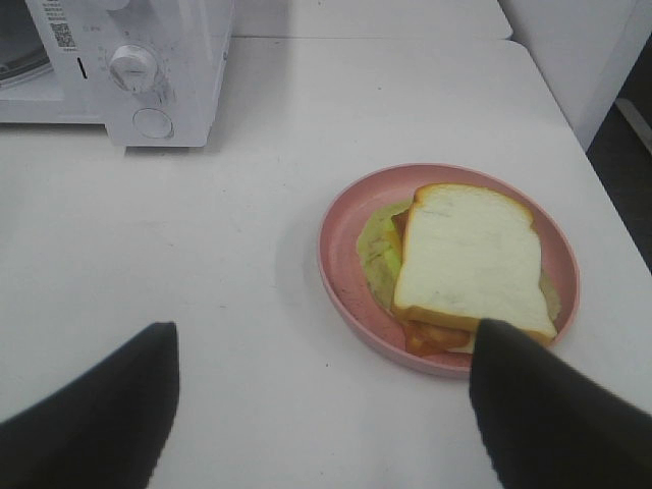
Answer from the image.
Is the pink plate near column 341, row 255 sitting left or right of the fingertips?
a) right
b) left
a

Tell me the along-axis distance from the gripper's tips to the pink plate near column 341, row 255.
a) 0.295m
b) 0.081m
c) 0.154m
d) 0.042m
a

